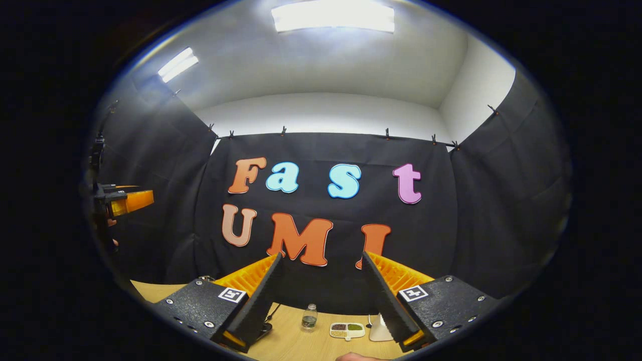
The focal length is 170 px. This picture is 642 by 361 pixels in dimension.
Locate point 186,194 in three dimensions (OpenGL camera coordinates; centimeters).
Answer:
(-100.6, -8.2, -87.5)

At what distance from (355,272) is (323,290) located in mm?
195

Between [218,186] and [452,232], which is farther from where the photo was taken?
[218,186]

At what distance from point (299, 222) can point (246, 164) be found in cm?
62.5

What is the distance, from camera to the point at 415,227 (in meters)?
0.67

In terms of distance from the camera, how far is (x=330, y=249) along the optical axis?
2.370 ft

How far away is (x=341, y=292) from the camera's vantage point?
24.28 inches

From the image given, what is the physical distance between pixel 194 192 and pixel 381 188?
4.232 feet

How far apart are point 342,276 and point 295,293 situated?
0.28 metres

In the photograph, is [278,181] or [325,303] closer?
[325,303]

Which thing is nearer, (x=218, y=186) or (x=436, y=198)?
(x=436, y=198)

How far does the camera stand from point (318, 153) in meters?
0.99

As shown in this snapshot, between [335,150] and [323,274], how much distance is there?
802 millimetres

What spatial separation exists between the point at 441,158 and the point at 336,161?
0.69 metres

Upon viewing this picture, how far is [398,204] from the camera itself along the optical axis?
742 mm

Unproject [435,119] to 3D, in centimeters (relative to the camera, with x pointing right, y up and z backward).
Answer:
(209.0, 136.8, -216.9)

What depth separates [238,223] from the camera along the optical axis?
0.88 m

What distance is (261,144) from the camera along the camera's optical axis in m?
1.11

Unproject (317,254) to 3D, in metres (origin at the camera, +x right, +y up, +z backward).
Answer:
(-0.021, -0.390, -0.720)

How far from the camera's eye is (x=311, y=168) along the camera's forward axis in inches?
37.24

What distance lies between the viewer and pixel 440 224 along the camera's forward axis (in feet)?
2.10
